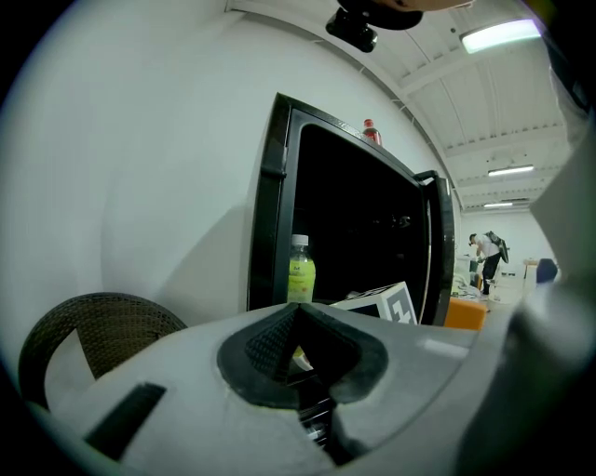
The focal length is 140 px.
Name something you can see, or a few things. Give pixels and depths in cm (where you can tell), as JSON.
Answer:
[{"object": "green drink bottle", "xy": [300, 270], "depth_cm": 21.2}, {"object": "door", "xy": [446, 251]}]

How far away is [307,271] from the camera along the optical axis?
0.21m

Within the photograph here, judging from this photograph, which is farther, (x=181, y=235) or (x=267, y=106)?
(x=267, y=106)

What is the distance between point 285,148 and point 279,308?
139 millimetres

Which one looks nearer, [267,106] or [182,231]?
[182,231]

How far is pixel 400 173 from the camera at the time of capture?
20.9cm

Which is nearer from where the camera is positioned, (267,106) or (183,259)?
(183,259)

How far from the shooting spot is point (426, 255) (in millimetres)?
253

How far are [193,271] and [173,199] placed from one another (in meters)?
0.25

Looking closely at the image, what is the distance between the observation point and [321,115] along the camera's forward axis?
14.0cm

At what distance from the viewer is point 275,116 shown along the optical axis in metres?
0.12

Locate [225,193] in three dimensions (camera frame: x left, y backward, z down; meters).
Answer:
(0.255, -0.451, -0.147)

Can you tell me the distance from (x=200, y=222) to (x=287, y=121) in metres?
0.44

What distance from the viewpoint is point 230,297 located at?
45.1 centimetres

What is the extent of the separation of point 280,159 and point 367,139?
0.15 meters

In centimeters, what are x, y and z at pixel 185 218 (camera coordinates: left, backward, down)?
(37.3, -39.1, -5.9)

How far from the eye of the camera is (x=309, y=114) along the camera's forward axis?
0.438 feet

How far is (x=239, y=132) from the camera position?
0.46 m
